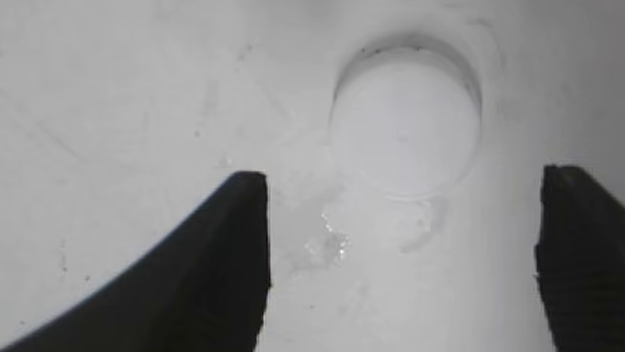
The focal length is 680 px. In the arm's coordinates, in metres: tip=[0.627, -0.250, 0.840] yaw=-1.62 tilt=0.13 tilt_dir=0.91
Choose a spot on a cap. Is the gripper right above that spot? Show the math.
Cap: at (406, 118)
Where the gripper would land: (423, 115)
Offset right in the image ~ -0.004 m
Offset up in the image ~ -0.001 m
Image right, in the arm's axes = (cos(yaw), sin(yaw)) = (cos(-1.62), sin(-1.62)) = (-0.049, -0.999)
Image up, in the arm's axes = (-sin(yaw), cos(yaw)) = (0.999, -0.049)
Move = offset right * image right + offset up * image up = -0.004 * (-0.049, -0.999) + (-0.001) * (0.999, -0.049) = (-0.001, 0.004) m
Target = tip + move = (0.627, -0.250) + (-0.001, 0.004) = (0.626, -0.246) m
Distance to move = sqrt((-0.001)**2 + 0.004**2) = 0.004 m
Lined up (within 0.02 m)? 0.004 < 0.02, so yes
